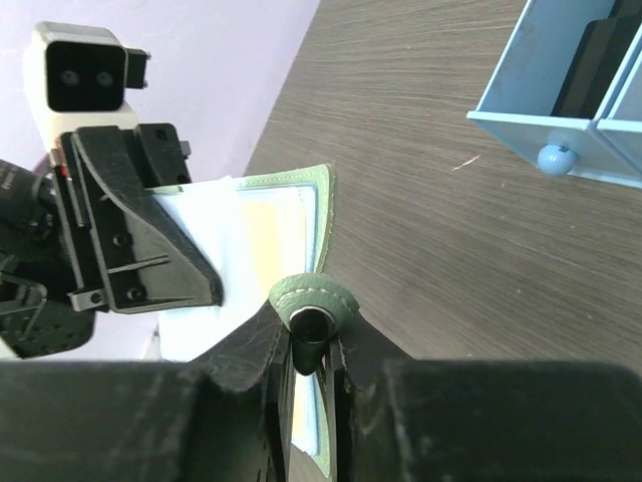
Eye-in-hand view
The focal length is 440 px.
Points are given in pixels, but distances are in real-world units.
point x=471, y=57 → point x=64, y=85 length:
12.1 in
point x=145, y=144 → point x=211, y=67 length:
20.3 in
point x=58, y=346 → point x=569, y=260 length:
14.3 in
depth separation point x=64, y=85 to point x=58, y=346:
3.8 in
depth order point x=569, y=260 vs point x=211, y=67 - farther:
point x=211, y=67
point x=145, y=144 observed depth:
9.3 in
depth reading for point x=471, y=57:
14.4 in
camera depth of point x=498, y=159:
12.4 in
